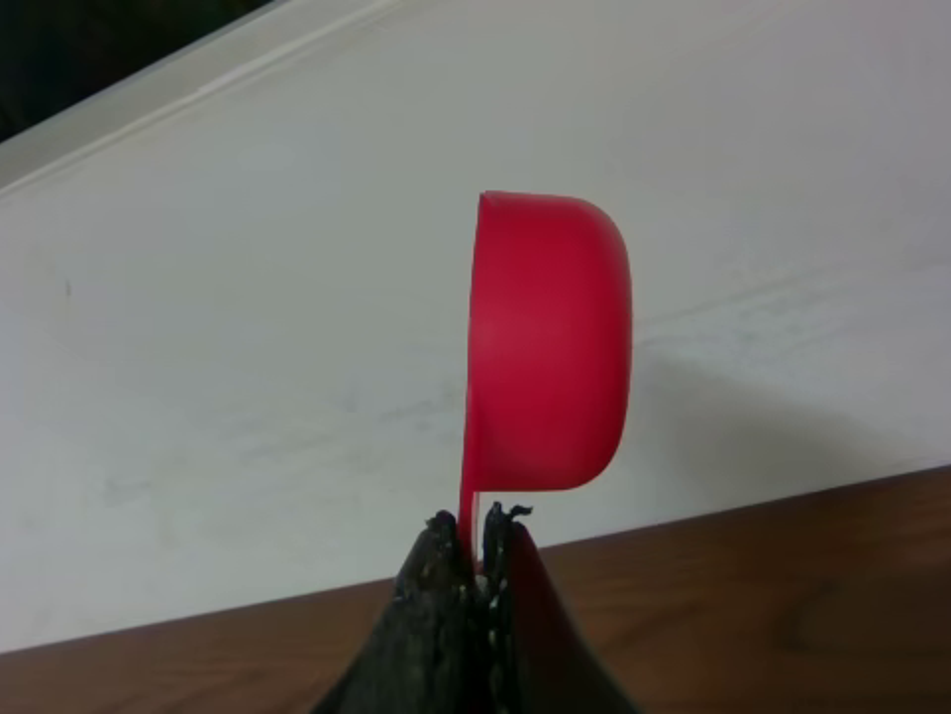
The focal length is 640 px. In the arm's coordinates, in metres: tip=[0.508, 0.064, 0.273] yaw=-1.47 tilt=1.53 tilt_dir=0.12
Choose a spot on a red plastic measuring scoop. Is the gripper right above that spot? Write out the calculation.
Red plastic measuring scoop: pixel (549, 330)
Where the gripper would land: below the image
Offset right in the image ≈ 0.026 m
Offset up in the image ≈ 0.015 m
Image right, in the arm's axes = (cos(yaw), sin(yaw)) = (cos(-1.47), sin(-1.47)) = (0.101, -0.995)
Image up, in the arm's axes = (-sin(yaw), cos(yaw)) = (0.995, 0.101)
Move = offset right × image right + offset up × image up = 0.026 × (0.101, -0.995) + 0.015 × (0.995, 0.101) = (0.018, -0.024) m
Goal = tip + move = (0.508, 0.064) + (0.018, -0.024) = (0.526, 0.040) m
Length of the move = √(0.018² + (-0.024)²) = 0.030 m
Lined up (within 0.02 m)? 0.030 ≥ 0.02, so no
